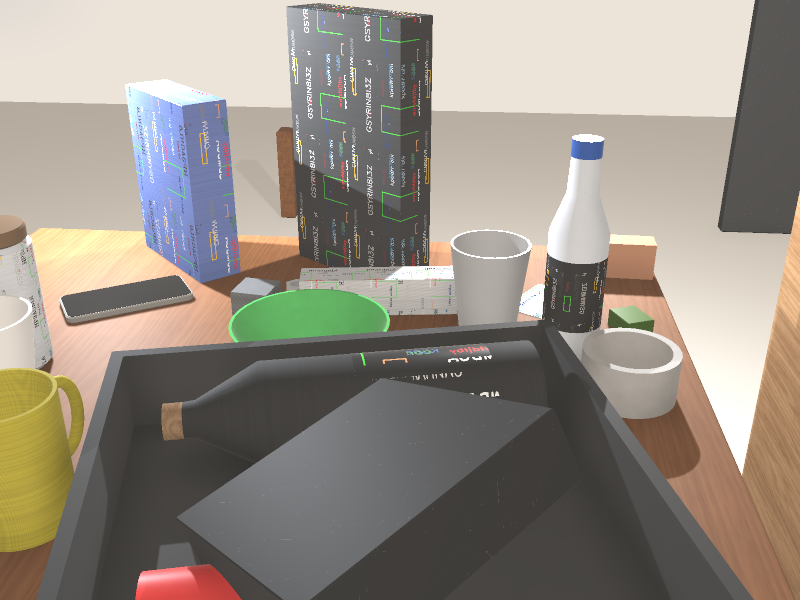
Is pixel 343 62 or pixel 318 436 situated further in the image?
pixel 343 62

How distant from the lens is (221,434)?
2.235 ft

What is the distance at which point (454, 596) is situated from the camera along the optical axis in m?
0.58

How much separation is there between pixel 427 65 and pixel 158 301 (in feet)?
1.36

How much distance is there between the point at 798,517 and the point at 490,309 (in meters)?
0.53

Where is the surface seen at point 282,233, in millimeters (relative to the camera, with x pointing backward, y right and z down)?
(-3328, -457, -259)

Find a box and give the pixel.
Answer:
(385, 497)

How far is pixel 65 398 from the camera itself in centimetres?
82.3

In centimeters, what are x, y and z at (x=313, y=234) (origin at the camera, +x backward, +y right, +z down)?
(-112.3, -11.4, -8.6)

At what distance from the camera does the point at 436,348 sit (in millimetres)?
725

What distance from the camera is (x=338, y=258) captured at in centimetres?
110.3

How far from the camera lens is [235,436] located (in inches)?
26.67

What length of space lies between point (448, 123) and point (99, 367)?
430.6 cm

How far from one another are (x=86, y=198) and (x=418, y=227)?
3.05 m

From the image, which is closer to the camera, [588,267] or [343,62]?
[588,267]

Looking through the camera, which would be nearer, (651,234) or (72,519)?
(72,519)

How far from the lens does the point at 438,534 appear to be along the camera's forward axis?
419mm

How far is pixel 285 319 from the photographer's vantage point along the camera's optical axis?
36.38 inches
